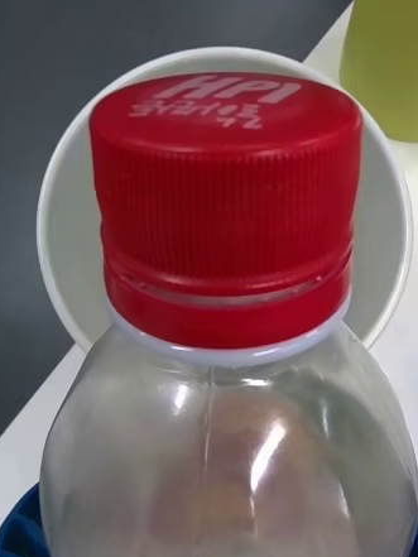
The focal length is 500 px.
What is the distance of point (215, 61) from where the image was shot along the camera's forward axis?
297 millimetres

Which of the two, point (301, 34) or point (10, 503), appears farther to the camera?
point (301, 34)

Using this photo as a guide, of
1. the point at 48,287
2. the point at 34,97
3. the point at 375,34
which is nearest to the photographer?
the point at 48,287

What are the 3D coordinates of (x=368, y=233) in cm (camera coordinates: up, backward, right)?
(2.9, -31.7, 10.3)

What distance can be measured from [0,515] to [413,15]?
537 mm

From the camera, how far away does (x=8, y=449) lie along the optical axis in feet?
1.537

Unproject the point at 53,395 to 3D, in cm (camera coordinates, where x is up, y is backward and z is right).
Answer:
(-11.2, -47.7, -14.8)

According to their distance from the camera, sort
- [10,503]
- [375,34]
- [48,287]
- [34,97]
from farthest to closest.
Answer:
[34,97], [10,503], [375,34], [48,287]

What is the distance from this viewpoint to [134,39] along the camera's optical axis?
1.306 meters

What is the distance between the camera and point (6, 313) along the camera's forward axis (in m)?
1.189

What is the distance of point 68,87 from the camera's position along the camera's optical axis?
4.233 feet

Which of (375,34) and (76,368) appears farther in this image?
(76,368)

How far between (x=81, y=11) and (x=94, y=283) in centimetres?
125.7

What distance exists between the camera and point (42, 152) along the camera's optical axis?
126.0cm

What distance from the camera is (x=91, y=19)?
4.344ft

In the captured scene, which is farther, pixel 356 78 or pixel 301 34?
pixel 301 34

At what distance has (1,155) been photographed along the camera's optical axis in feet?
4.149

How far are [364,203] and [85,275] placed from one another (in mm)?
183

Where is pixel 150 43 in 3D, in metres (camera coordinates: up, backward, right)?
(0.605, -1.301, -0.148)

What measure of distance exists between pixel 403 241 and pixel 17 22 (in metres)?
1.382

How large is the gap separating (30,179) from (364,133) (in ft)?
3.621

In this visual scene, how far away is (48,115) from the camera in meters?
1.278

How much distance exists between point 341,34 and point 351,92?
0.084 meters
